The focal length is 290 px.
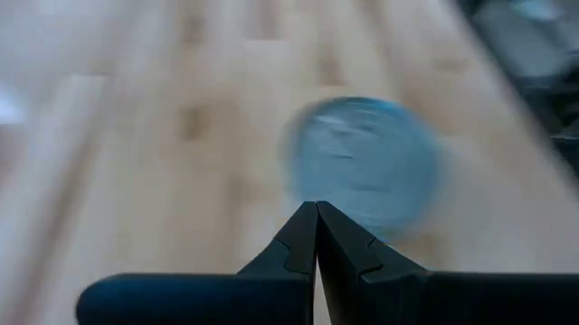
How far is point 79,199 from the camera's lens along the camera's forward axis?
0.176m

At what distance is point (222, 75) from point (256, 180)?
0.342ft

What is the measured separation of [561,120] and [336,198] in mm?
176

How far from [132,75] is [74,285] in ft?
0.533

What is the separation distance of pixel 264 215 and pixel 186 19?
0.726 ft

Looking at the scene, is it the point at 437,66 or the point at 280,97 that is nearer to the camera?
the point at 280,97

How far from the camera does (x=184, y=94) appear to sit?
0.743 ft

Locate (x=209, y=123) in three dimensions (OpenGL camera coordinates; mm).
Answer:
(-59, 31, -212)

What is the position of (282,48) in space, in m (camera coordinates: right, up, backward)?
(-0.008, 0.105, -0.261)

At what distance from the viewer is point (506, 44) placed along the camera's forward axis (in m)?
0.275

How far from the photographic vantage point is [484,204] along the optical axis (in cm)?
18.1

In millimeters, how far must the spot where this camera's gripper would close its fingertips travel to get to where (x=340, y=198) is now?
41

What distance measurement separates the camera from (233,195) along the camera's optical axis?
0.591 feet

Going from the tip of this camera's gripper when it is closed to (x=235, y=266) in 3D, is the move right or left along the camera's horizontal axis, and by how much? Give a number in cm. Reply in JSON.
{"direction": "left", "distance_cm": 4.0}

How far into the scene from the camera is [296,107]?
222 millimetres

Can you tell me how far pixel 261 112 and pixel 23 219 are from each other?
6.24 inches

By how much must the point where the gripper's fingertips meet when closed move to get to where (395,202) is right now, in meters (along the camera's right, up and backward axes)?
(0.042, 0.001, -0.036)

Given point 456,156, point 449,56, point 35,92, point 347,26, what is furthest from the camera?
point 347,26

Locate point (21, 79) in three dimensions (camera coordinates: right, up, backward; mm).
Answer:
(-215, 68, -231)

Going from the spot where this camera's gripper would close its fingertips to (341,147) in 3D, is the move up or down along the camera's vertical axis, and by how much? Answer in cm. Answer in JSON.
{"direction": "up", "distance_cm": 2.9}

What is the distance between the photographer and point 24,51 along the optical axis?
0.251 meters

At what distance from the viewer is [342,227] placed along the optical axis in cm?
8.1

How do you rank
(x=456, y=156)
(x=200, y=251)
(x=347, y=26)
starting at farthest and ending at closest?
(x=347, y=26) > (x=456, y=156) > (x=200, y=251)

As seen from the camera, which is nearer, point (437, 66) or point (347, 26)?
point (437, 66)

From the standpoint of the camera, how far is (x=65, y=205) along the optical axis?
0.570ft

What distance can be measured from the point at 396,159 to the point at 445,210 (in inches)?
2.03

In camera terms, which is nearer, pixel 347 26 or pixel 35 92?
pixel 35 92
